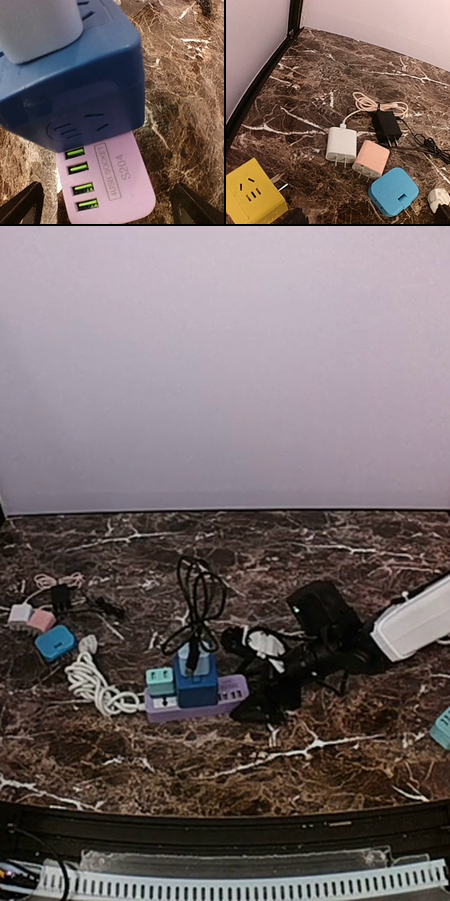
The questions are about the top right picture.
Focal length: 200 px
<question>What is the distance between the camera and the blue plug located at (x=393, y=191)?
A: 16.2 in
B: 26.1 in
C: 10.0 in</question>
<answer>C</answer>
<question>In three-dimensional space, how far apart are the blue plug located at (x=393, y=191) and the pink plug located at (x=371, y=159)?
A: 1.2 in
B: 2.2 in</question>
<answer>B</answer>
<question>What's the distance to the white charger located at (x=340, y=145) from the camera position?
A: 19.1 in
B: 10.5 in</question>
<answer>B</answer>
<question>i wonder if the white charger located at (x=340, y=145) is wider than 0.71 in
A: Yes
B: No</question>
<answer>A</answer>
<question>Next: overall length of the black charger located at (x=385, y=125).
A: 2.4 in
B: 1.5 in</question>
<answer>A</answer>
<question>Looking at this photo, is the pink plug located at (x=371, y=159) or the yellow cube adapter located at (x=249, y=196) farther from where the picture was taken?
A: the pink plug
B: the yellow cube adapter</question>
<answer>A</answer>
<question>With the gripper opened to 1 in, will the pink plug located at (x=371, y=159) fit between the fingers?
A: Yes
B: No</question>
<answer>B</answer>
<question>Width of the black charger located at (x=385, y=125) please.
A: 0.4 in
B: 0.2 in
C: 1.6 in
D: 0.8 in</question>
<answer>C</answer>
